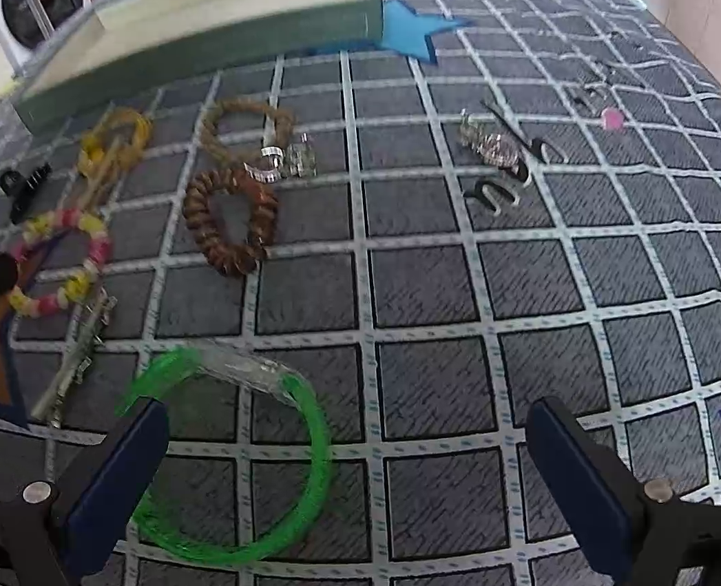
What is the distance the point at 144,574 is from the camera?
0.106 meters

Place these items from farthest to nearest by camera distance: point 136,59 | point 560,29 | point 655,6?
point 655,6 > point 560,29 > point 136,59

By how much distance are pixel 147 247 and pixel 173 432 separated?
0.087 m

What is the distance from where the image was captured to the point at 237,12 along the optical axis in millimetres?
300

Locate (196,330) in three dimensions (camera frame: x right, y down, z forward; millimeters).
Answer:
(-62, 14, 152)

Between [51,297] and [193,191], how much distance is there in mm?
88

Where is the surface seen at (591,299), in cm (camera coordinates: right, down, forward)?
(9.0, 0.3, 14.7)

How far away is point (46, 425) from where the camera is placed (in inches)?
5.22

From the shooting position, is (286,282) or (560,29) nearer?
(286,282)

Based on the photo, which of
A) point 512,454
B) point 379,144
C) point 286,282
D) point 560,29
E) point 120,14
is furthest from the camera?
point 120,14

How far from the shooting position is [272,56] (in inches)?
9.91

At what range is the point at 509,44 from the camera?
0.249m

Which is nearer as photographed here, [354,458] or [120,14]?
[354,458]

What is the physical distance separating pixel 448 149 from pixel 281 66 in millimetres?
133

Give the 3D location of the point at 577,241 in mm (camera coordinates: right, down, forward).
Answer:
(92, -21, 161)

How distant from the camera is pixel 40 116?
0.237m

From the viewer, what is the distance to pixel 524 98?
0.697 feet

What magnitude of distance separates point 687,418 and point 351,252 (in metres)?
0.150

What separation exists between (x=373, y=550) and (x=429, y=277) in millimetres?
98

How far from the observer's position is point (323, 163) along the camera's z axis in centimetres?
19.2

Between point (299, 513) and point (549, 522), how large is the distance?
0.257ft

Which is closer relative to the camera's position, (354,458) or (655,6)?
(354,458)

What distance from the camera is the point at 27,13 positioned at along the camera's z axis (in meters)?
0.937
